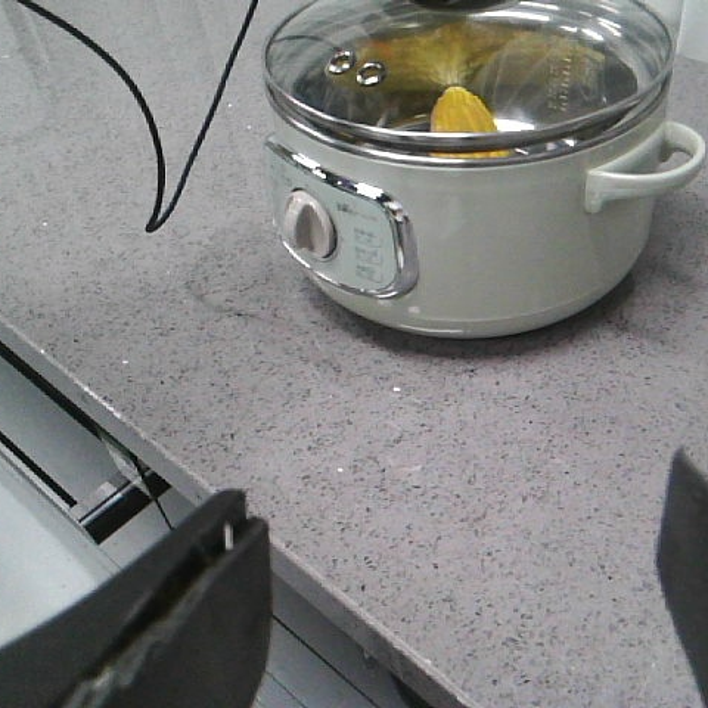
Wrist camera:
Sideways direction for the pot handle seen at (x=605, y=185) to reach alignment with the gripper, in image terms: left.
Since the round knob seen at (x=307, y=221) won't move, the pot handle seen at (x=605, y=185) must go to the left in the image to meet it.
